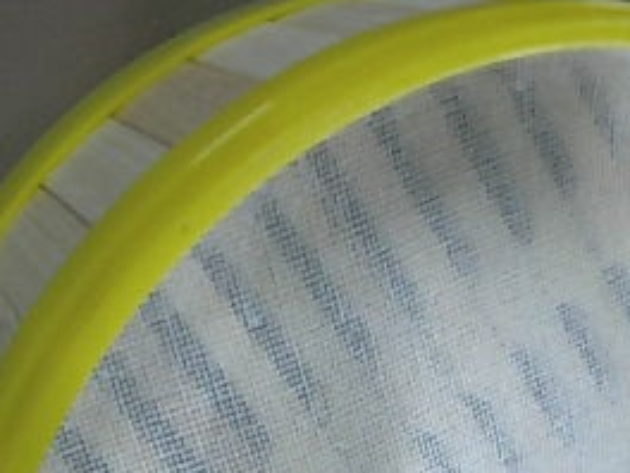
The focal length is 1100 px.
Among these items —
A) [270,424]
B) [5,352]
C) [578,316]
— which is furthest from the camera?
[578,316]

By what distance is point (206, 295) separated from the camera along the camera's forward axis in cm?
20.0

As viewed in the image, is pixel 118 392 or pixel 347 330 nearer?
pixel 118 392

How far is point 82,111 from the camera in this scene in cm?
20.4

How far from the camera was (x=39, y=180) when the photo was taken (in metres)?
0.195

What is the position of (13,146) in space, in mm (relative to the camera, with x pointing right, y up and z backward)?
(-57, 17, -206)

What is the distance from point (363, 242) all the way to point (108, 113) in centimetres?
5.5

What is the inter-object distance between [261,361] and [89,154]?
0.172 feet

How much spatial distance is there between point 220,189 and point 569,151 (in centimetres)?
9.8

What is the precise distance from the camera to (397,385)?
22.8 cm

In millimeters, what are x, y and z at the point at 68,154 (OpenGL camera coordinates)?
(-45, 15, -196)

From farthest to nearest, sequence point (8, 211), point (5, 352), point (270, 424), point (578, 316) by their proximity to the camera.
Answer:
point (578, 316), point (270, 424), point (8, 211), point (5, 352)

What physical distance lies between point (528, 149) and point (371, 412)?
61mm

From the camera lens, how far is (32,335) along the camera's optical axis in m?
0.148

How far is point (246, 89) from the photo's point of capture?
17.2cm

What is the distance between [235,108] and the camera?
16.2 centimetres

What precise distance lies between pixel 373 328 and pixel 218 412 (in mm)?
36

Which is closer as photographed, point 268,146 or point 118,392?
point 268,146

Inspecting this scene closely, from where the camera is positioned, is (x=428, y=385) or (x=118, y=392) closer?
(x=118, y=392)

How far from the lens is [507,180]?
22.5 centimetres

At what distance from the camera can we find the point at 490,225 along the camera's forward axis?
0.745 feet

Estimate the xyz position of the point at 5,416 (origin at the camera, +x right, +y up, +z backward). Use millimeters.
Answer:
(-42, -25, -147)

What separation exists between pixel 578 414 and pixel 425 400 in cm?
4.2
